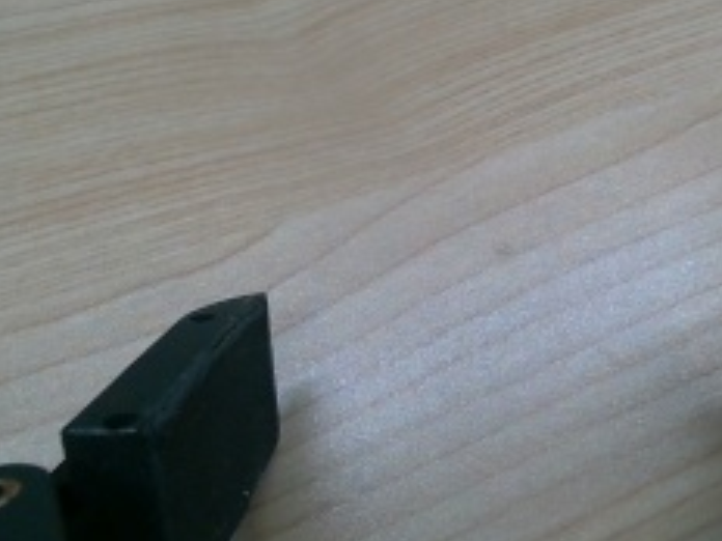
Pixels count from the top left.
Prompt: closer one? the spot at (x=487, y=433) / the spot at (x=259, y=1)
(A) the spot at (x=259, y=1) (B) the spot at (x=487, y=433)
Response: (B)

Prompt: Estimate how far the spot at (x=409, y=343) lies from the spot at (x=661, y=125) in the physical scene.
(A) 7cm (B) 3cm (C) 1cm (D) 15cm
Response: (A)

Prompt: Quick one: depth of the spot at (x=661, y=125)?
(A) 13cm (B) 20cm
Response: (A)

